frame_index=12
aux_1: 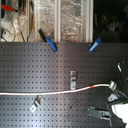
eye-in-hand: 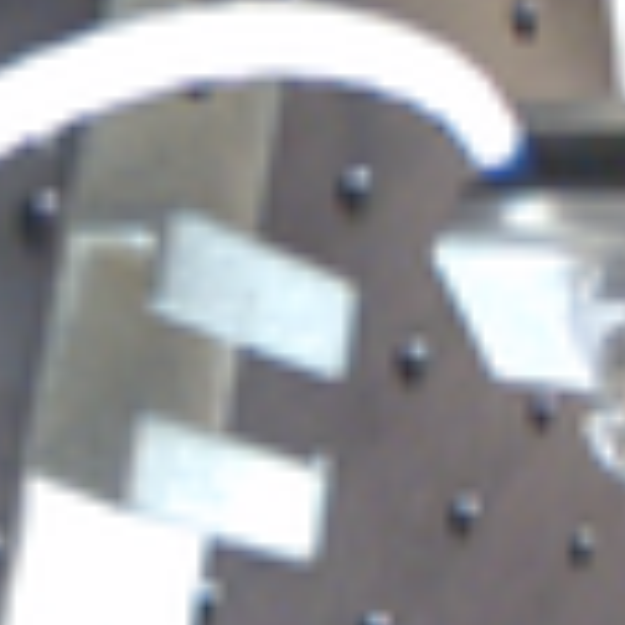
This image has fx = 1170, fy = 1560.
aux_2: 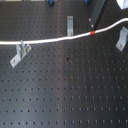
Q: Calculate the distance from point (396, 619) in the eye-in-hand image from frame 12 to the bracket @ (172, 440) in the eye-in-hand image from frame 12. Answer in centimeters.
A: 7.3 cm
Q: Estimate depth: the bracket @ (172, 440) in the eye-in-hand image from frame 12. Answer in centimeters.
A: 13.5 cm
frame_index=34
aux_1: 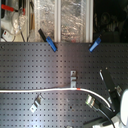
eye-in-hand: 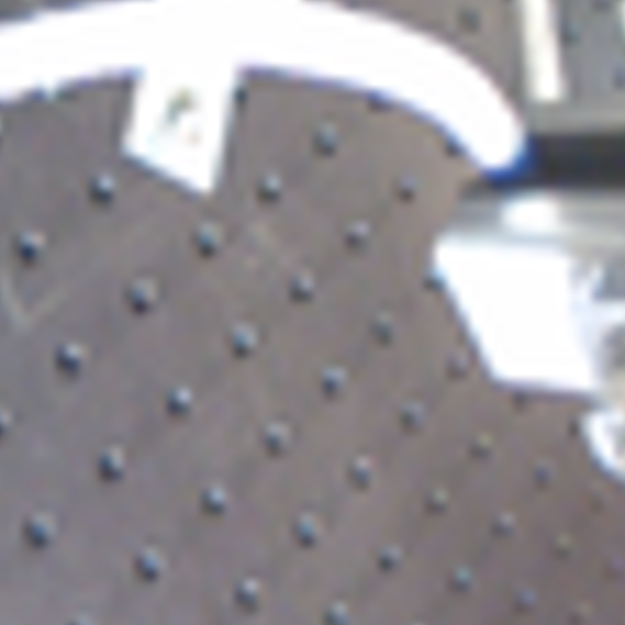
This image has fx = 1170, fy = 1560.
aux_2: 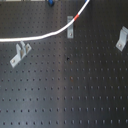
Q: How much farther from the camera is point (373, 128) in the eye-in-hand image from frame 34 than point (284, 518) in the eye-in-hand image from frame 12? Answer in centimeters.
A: 22.1 cm
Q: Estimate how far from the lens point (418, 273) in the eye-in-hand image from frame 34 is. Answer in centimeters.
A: 37.9 cm
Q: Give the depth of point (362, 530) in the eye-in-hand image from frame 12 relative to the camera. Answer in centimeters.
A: 19.0 cm
